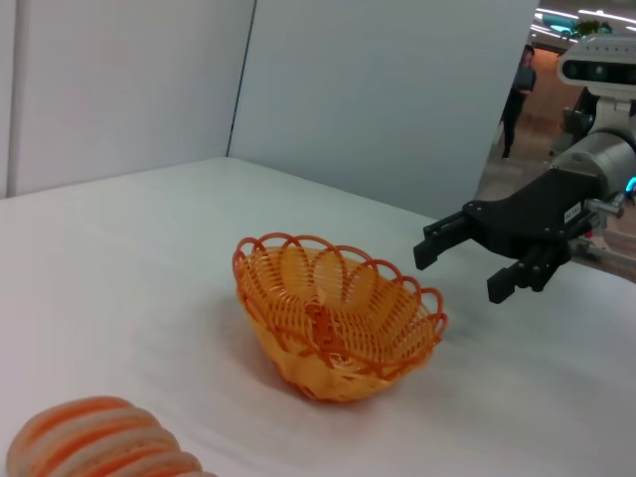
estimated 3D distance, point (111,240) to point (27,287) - 0.11 metres
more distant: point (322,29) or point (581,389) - point (322,29)
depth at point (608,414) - 0.41 metres
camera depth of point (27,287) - 0.40 metres
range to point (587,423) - 0.40 metres
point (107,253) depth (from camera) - 0.48 metres
